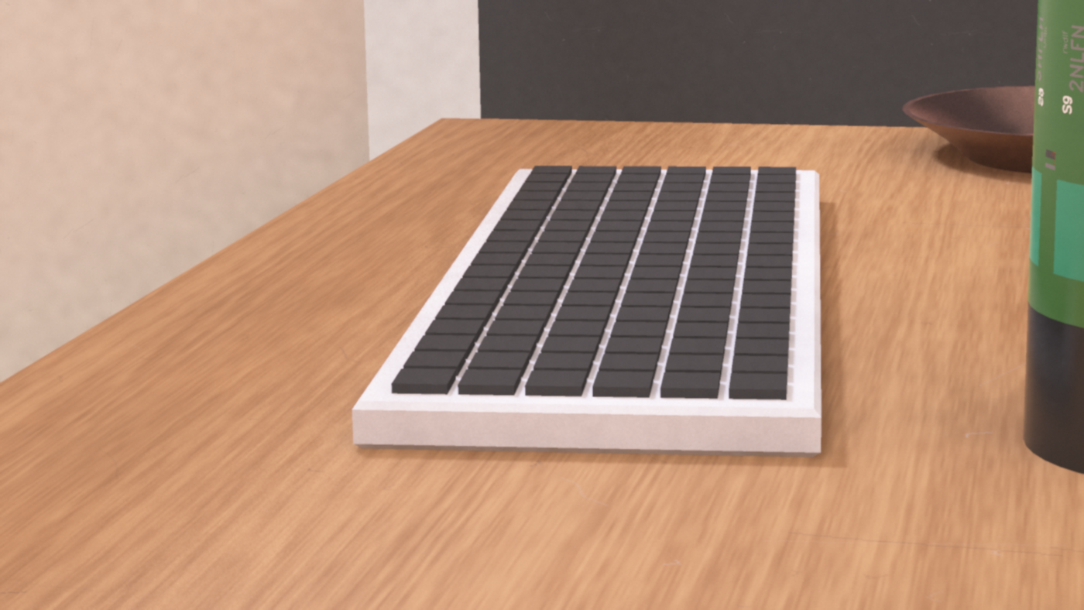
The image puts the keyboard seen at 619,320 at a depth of 704 millimetres.
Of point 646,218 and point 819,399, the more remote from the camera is point 646,218.
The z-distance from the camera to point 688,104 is 1297 millimetres.
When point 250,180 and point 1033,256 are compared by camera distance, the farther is point 250,180.
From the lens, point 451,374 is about 646 millimetres away.
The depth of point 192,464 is 624 millimetres.
